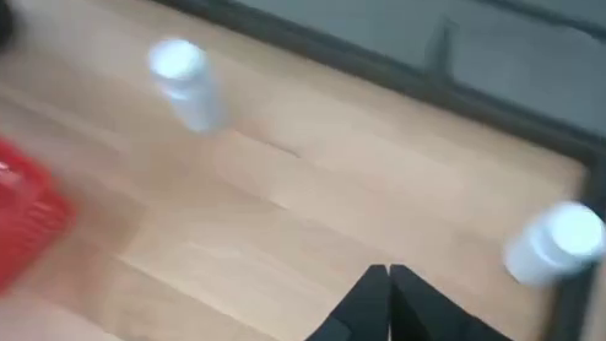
If the white pill bottle @ [178, 59] slides left in the image, does the sideways gap between it and the white cap @ [562, 243] get smaller?

no

If the picture were rotated 270 degrees clockwise, would the white cap @ [562, 243] appear above or below the white pill bottle @ [178, 59]?

above

